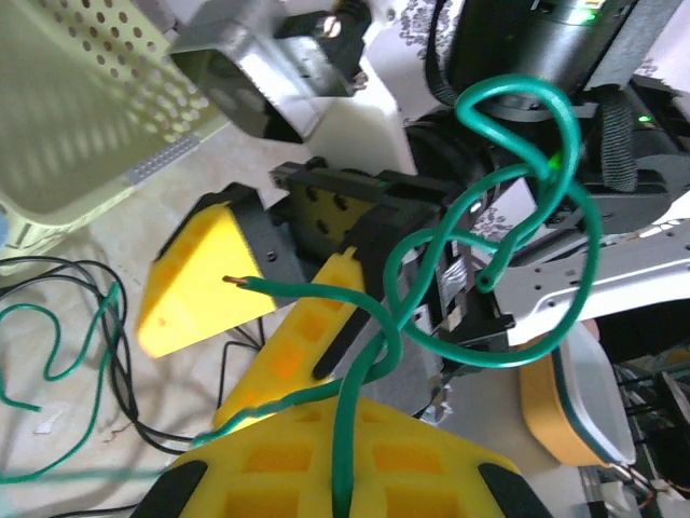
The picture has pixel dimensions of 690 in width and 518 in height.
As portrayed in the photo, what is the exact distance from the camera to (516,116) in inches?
6.72

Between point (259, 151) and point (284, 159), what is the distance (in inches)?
1.50

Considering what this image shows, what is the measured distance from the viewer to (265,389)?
0.376 ft

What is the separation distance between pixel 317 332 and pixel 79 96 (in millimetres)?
363

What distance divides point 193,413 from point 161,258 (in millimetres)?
170

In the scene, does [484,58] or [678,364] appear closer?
[484,58]

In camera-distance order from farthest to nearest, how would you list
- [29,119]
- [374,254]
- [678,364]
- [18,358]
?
[678,364]
[29,119]
[18,358]
[374,254]

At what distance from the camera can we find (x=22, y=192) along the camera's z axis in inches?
11.42

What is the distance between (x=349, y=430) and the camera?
69mm

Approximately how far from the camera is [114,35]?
354mm

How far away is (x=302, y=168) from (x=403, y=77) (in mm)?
453

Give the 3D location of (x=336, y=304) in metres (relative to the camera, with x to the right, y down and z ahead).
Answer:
(0.000, 0.012, 0.119)

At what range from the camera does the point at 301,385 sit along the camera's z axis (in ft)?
0.36

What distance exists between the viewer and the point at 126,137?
37.5cm

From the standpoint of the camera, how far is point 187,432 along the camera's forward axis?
29.5 centimetres

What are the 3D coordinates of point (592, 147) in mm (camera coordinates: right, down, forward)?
(114, -52, 188)

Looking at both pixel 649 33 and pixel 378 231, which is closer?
pixel 378 231

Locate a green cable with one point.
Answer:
[507, 216]
